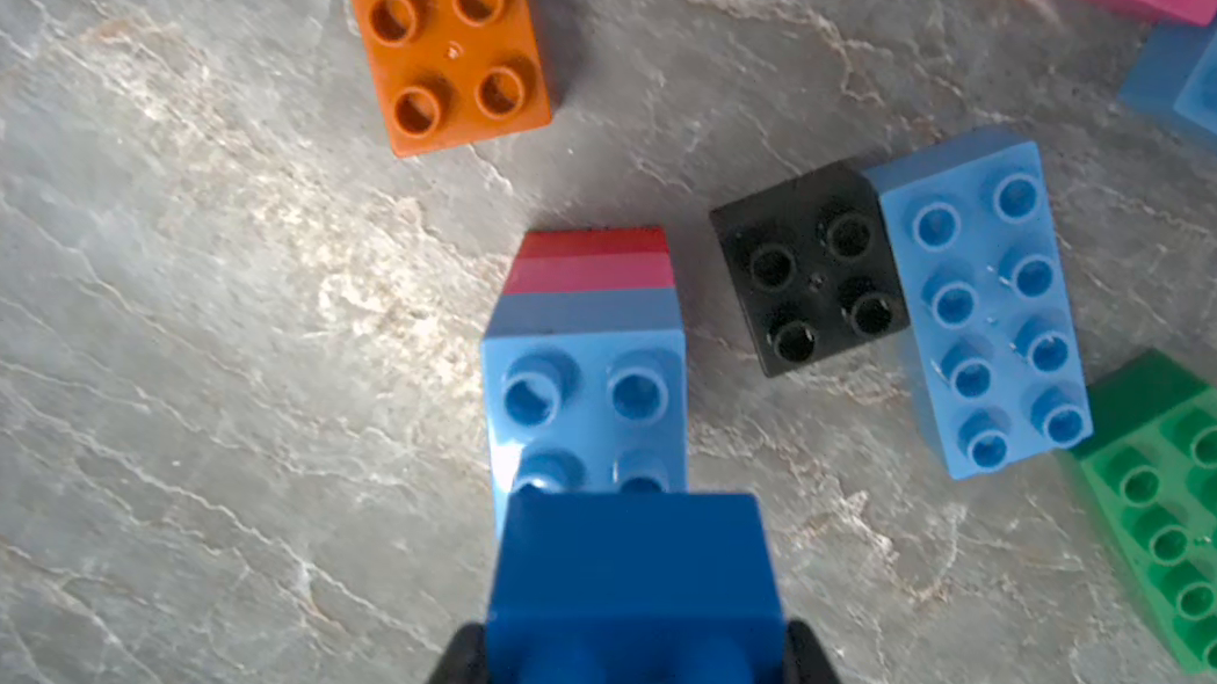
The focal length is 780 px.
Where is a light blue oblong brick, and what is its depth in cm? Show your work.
Pixel: (582, 401)
Edges: (487, 413), (687, 399)
Size in pixels = sqrt((687 - 487)^2 + (413 - 399)^2) = 200 px
Physical size: about 3.1 cm
Depth = focal length * physical size / size in pixels = 780 * 3.1 / 200 = 12.1 cm
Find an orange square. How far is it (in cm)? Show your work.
Pixel: (449, 49)
Edges: (371, 73), (536, 34)
Size in pixels = sqrt((536 - 371)^2 + (73 - 34)^2) = 170 px
Physical size: about 3.2 cm
Depth = focal length * physical size / size in pixels = 780 * 3.2 / 170 = 14.7 cm
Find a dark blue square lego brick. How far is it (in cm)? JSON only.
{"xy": [635, 580], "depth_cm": 8.6}
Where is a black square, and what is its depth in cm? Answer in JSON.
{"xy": [808, 268], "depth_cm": 15.7}
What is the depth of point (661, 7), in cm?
16.3
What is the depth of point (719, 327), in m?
0.18
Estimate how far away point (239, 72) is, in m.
0.17
